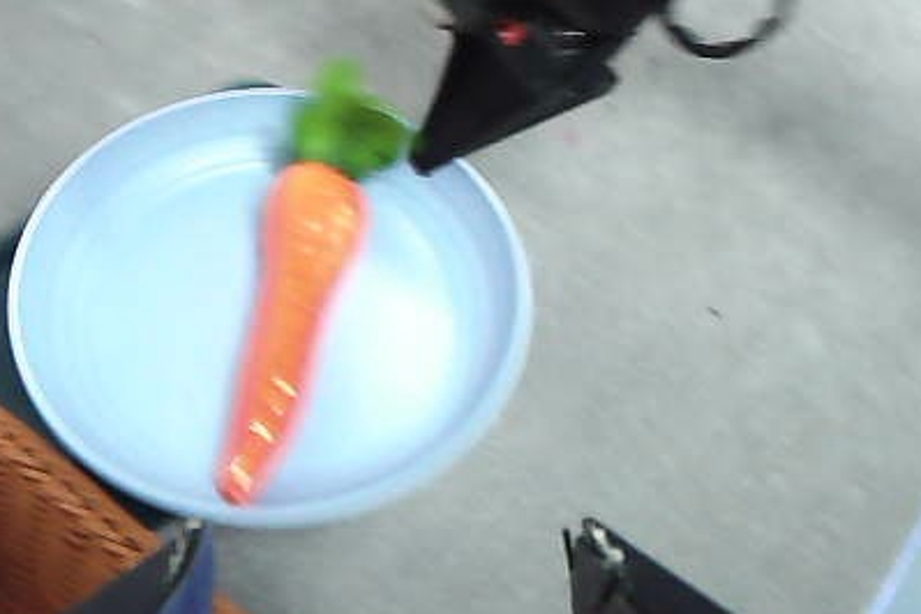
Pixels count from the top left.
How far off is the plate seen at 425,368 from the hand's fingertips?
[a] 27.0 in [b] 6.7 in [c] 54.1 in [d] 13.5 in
[d]
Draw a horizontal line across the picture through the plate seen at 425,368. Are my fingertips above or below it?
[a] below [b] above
[a]
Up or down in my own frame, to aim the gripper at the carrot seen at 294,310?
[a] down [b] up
[a]
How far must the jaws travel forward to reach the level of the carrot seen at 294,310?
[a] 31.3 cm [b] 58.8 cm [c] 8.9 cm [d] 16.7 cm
[a]
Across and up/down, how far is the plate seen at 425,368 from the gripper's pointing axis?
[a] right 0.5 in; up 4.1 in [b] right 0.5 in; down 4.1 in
[b]
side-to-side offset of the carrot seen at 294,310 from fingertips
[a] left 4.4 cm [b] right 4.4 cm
[a]
